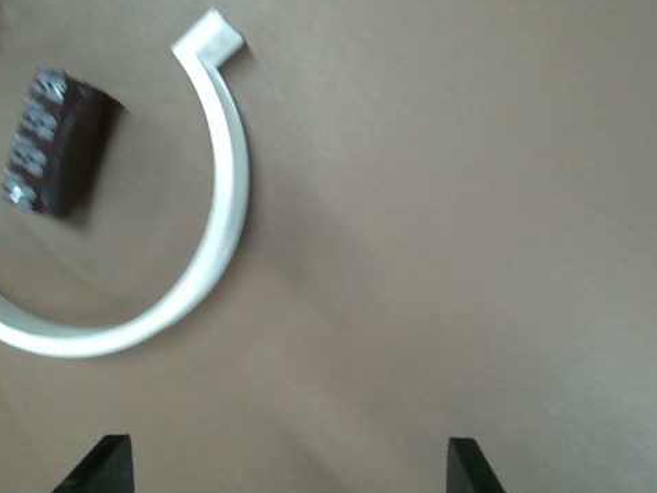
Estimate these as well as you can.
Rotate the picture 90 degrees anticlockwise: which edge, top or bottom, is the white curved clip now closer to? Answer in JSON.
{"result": "bottom"}
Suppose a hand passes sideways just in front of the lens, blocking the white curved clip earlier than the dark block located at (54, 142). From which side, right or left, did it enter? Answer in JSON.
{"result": "right"}
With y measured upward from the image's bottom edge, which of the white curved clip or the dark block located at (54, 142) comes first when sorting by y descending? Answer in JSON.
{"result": "the dark block"}
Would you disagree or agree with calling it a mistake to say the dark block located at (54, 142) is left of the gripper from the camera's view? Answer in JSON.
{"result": "disagree"}
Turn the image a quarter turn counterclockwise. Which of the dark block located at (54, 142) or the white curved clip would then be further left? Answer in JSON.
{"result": "the dark block"}
